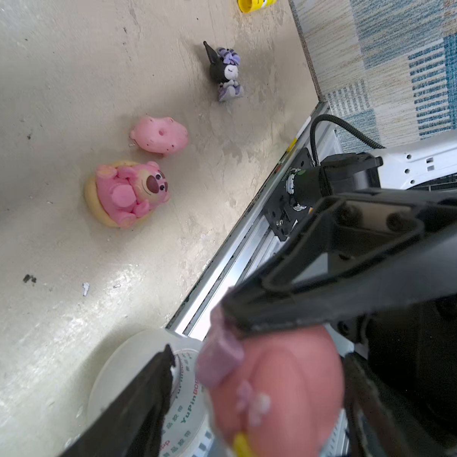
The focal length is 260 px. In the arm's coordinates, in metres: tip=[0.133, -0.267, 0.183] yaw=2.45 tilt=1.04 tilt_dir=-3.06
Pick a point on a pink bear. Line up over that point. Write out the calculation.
Pink bear: at (129, 193)
Where the gripper would land: (83, 317)
Offset right in the image ≈ 0.011 m
Offset up in the image ≈ 0.090 m
Image right, in the arm's axes = (cos(yaw), sin(yaw)) = (cos(2.45), sin(2.45)) = (-0.770, 0.638)
Image up, in the arm's axes = (-sin(yaw), cos(yaw)) = (-0.638, -0.770)
Move = offset right × image right + offset up × image up = 0.011 × (-0.770, 0.638) + 0.090 × (-0.638, -0.770) = (-0.066, -0.062) m
New position = tip + move = (0.133, -0.267) + (-0.066, -0.062) = (0.067, -0.329) m
Length of the move = √((-0.066)² + (-0.062)²) = 0.091 m
Already lined up (within 0.02 m)? 0.091 ≥ 0.02, so no
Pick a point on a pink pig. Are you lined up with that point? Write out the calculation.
Pink pig: at (160, 135)
Where the gripper would land: (83, 317)
Offset right in the image ≈ 0.039 m
Offset up in the image ≈ 0.150 m
Image right, in the arm's axes = (cos(yaw), sin(yaw)) = (cos(2.45), sin(2.45)) = (-0.770, 0.638)
Image up, in the arm's axes = (-sin(yaw), cos(yaw)) = (-0.638, -0.770)
Move = offset right × image right + offset up × image up = 0.039 × (-0.770, 0.638) + 0.150 × (-0.638, -0.770) = (-0.126, -0.091) m
New position = tip + move = (0.133, -0.267) + (-0.126, -0.091) = (0.007, -0.358) m
Length of the move = √((-0.126)² + (-0.091)²) = 0.155 m
Lined up (within 0.02 m)? 0.155 ≥ 0.02, so no
